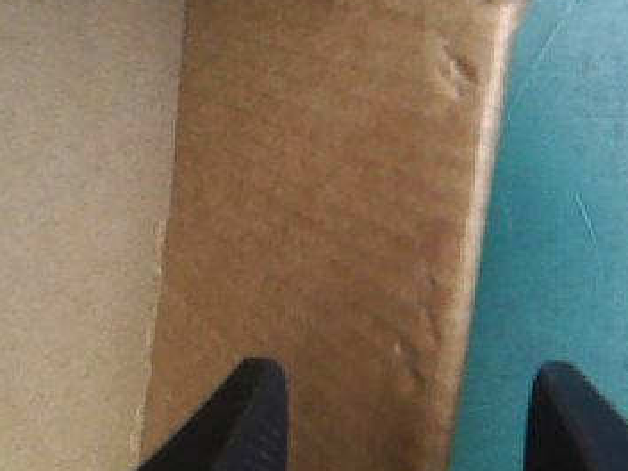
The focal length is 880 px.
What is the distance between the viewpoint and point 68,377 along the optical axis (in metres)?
0.25

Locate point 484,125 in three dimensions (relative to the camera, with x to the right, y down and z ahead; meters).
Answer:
(0.021, -0.014, 0.108)

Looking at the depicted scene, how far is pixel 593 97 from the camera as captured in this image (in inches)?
8.23

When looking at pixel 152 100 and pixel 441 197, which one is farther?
pixel 152 100

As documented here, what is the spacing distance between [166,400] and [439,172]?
5.23 inches

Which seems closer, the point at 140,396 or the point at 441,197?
the point at 441,197

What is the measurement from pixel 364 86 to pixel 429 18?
0.063ft

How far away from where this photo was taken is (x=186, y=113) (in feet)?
0.72

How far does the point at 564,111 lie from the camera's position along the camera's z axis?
0.21 meters

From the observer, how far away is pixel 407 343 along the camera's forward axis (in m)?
0.12

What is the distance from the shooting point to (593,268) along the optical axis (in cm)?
21.7

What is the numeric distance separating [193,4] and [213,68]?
23 mm

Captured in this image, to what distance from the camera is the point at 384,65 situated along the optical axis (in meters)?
0.13

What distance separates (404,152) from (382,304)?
0.074 feet

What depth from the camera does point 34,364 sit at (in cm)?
24.7

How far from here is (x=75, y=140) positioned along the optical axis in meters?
0.23

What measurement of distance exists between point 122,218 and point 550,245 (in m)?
0.11

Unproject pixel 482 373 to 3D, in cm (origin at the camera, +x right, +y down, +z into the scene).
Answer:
(4.4, 3.6, 22.8)

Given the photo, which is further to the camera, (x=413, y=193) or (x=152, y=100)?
(x=152, y=100)

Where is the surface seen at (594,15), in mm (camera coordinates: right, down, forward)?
(67, -53, 205)

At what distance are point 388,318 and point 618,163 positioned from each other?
0.11 m
